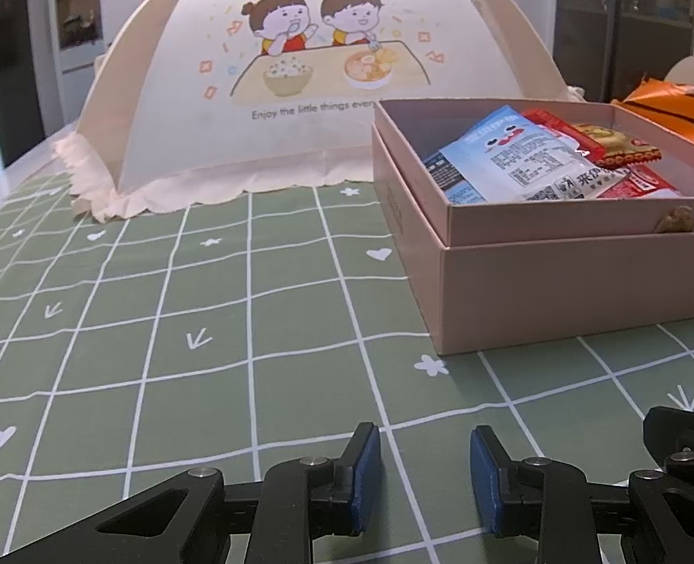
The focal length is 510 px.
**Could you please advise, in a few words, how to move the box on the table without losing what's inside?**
Keep it level and move slowly.

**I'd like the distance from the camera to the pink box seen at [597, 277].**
approximately 0.197 m

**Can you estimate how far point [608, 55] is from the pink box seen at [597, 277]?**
approximately 1.735 m

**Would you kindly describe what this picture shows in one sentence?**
A gripper with dark jaws is held over a table with a green, white-lined cloth, where a pink box of packaged items sits in front of a cream cover printed with two cartoon children eating.

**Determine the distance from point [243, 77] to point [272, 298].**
approximately 0.242 m

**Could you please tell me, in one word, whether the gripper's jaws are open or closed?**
Open

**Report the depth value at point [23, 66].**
approximately 2.975 m

